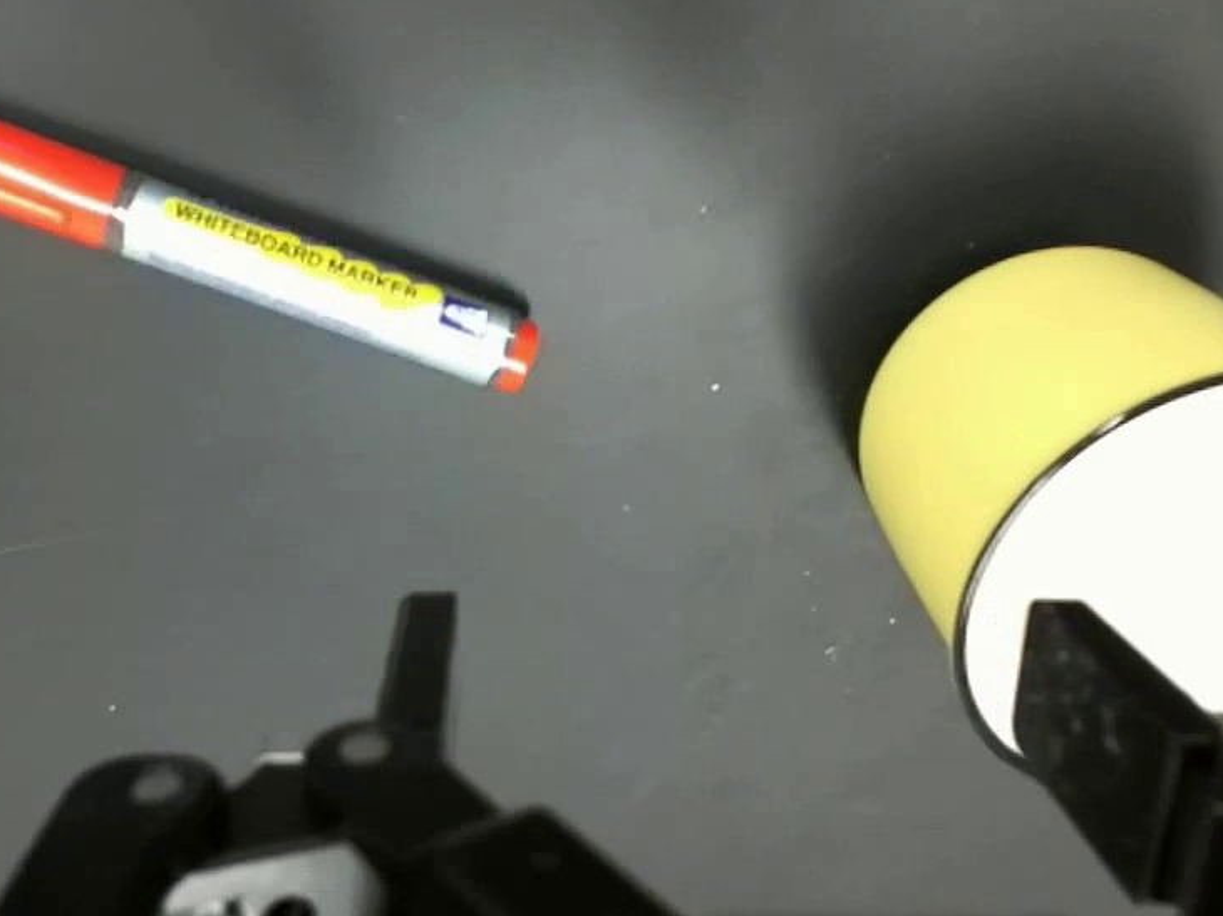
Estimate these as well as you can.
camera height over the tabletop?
The camera is at 266mm.
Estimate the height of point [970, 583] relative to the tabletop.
It's 86mm up.
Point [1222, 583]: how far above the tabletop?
It's 85mm up.
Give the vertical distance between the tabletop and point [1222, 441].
It's 85mm up.
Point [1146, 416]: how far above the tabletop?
It's 85mm up.
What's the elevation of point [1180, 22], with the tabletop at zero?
It's 0mm up.
